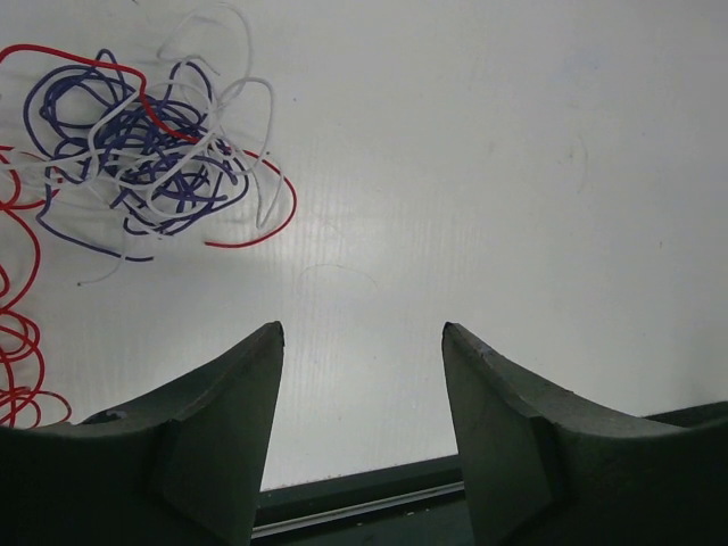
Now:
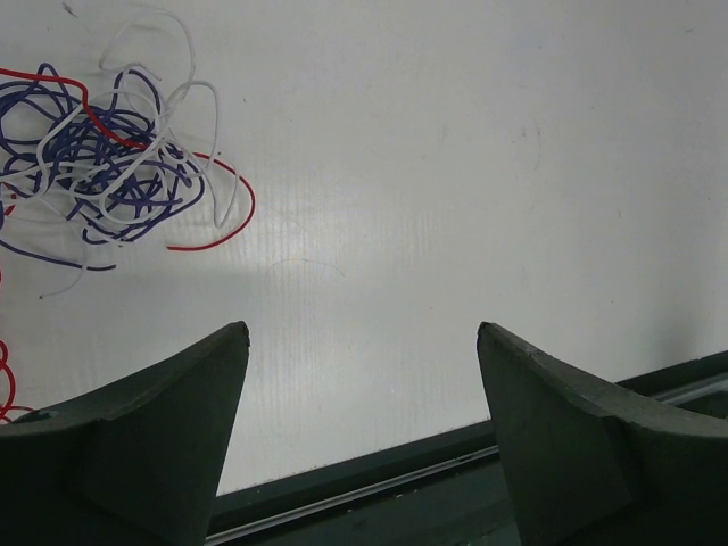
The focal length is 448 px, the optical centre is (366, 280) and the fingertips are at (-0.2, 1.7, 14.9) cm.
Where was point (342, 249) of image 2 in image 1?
[378, 258]
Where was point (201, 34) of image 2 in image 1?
[262, 31]
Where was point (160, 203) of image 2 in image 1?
[206, 199]
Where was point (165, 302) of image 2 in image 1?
[198, 297]
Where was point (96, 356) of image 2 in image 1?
[124, 346]
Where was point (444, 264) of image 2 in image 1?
[477, 282]
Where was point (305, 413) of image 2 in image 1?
[324, 421]
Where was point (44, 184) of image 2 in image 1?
[94, 171]
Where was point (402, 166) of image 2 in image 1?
[445, 179]
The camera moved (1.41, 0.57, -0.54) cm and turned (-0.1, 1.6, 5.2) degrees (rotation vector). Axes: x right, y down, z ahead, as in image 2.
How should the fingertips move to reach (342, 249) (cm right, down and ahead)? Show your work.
Same point in image 1: (378, 258)
Lens distortion: small
Corrected for the turn = (378, 258) rotated by (0.1, -1.6, -5.2) degrees = (363, 257)
Disparity in x = 363 − 342 = 21 px
Pixels from centre = 363 − 366 = -3 px
Depth = (focal length × move right − pixels from centre × move ahead) / disparity = (448 × 1.41 − (-3) × (-0.54)) / 21 = (631.68 − 1.62) / 21 = 630.06 / 21 = 30.0 cm
Right of the camera = (x − centre x) × depth / focal length = (342 − 366) × 30.0 / 448 = -1.6 cm
Down from the camera = (y − centre y) × depth / focal length = (249 − 280) × 30.0 / 448 = -2.1 cm
From the fingertips = (right, down, depth) − fingertips = (-1.6, -2.1, 30.0) − (-0.2, 1.7, 14.9) = (-1.4, -3.8, 15.1) cm
Between the fingers? no
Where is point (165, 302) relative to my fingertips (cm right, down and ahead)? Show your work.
Same point in image 1: (198, 297)
Lens distortion: small
Corrected for the turn = (198, 297) rotated by (0.1, -1.6, -5.2) degrees = (186, 312)
Disparity in x = 186 − 165 = 21 px
Pixels from centre = 186 − 366 = -180 px
Depth = (focal length × move right − pixels from centre × move ahead) / disparity = (448 × 1.41 − (-180) × (-0.54)) / 21 = (631.68 − 97.2) / 21 = 534.48 / 21 = 25.5 cm
Right of the camera ≈ -11.6 cm
Down from the camera ≈ 1.3 cm
From the fingertips = (right, down, depth) − fingertips = (-11.6, 1.3, 25.5) − (-0.2, 1.7, 14.9) = (-11.4, -0.4, 10.6) cm
Between the fingers? no
